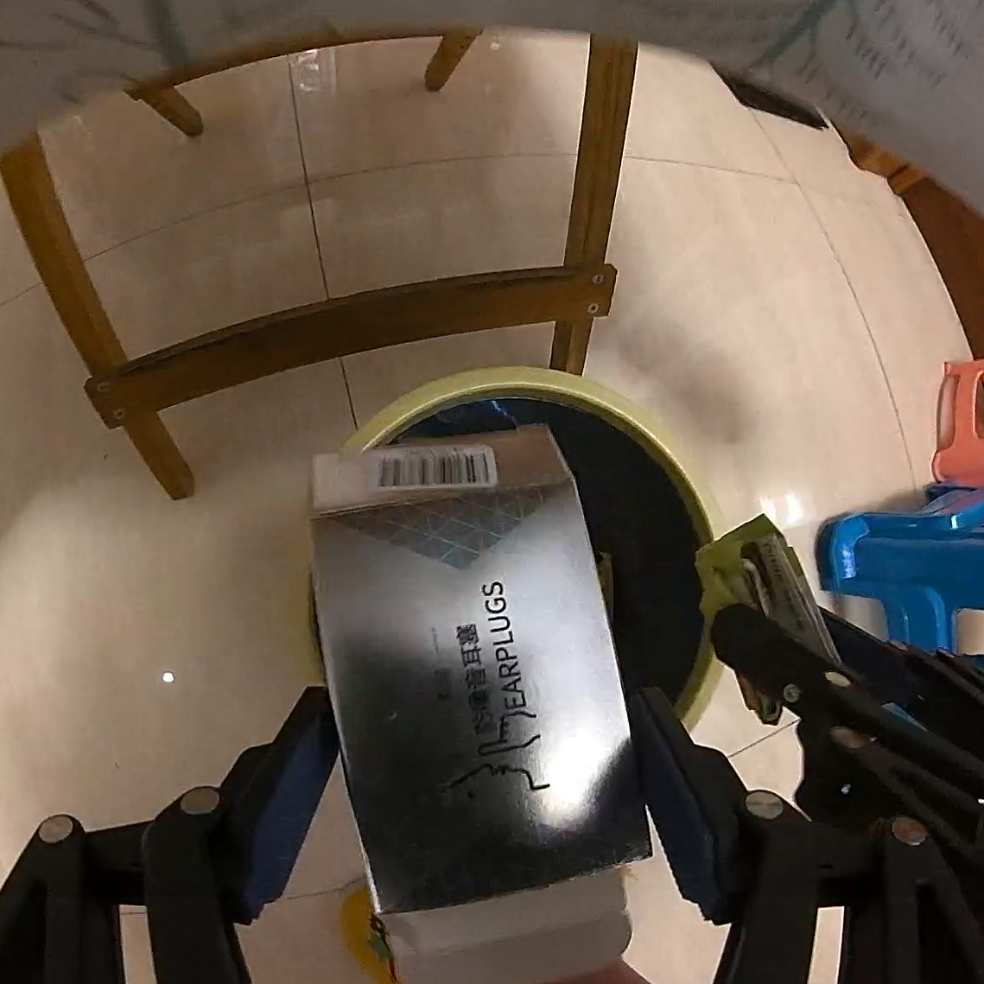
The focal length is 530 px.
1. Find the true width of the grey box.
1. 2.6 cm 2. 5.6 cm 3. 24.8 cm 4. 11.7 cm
2.
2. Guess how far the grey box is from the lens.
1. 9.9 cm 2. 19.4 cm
1.
